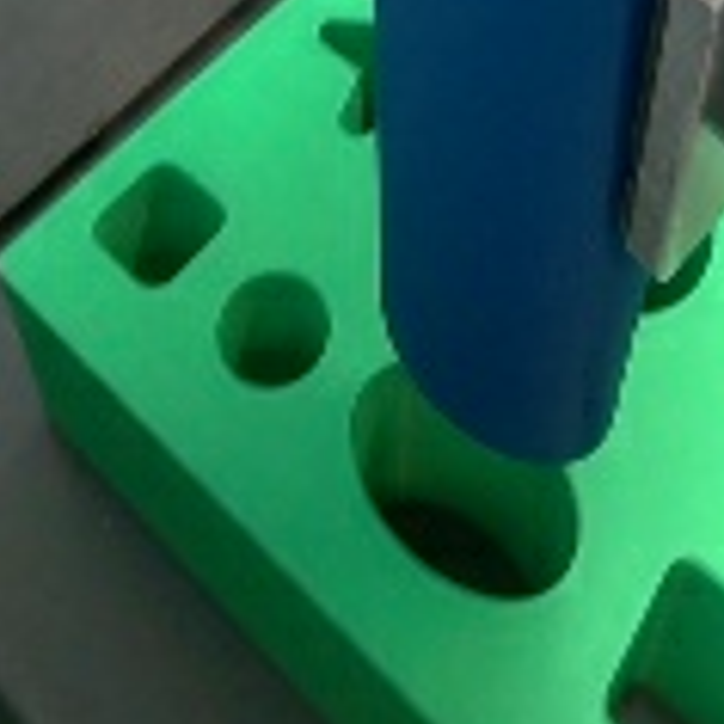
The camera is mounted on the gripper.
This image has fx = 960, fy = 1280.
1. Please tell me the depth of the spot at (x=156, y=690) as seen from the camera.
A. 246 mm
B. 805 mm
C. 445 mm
A
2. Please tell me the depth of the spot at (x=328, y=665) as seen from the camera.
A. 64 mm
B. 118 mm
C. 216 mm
C
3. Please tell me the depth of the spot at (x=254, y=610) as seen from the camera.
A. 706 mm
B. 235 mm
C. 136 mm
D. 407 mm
B
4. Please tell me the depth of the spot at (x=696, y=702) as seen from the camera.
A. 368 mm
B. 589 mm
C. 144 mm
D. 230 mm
D
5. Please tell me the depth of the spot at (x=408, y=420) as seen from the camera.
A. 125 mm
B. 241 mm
B
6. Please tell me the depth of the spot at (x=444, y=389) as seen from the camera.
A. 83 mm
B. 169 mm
B
